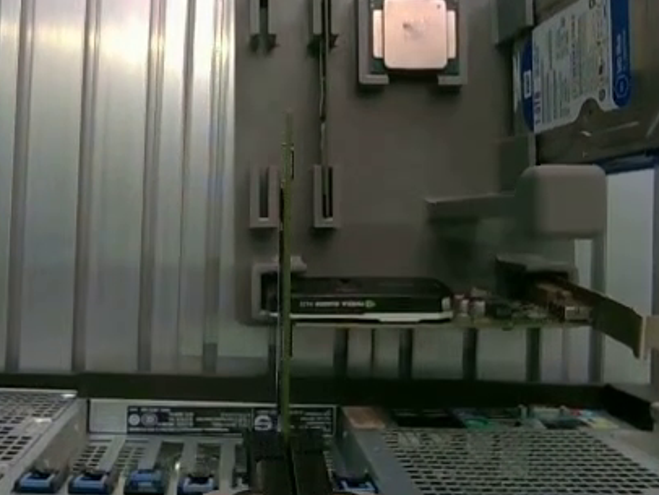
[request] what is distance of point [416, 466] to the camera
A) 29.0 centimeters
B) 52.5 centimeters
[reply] A) 29.0 centimeters
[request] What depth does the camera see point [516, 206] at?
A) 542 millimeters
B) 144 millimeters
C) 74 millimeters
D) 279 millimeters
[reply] D) 279 millimeters
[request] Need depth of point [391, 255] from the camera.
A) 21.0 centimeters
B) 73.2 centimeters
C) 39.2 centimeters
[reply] C) 39.2 centimeters
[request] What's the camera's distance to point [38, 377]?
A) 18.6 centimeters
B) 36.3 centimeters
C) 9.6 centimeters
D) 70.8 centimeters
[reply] B) 36.3 centimeters
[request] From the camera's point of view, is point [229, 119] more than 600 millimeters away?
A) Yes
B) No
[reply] B) No
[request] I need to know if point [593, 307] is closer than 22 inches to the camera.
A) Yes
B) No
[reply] A) Yes
